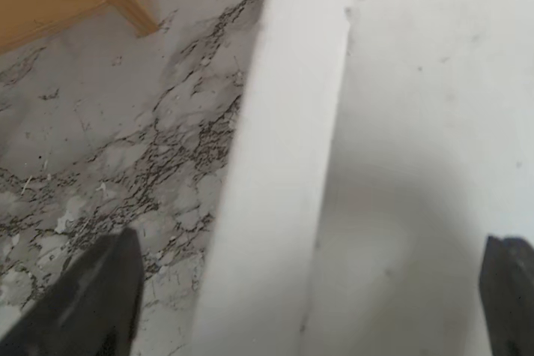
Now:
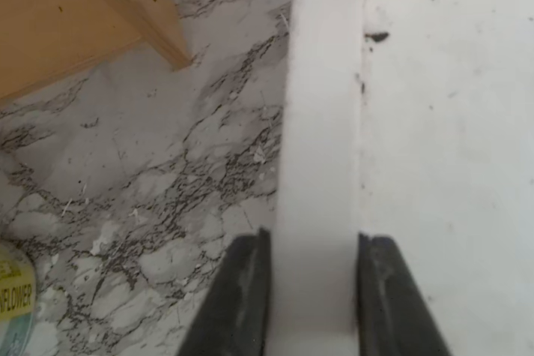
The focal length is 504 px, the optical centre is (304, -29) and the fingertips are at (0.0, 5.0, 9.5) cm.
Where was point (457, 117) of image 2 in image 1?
[446, 84]
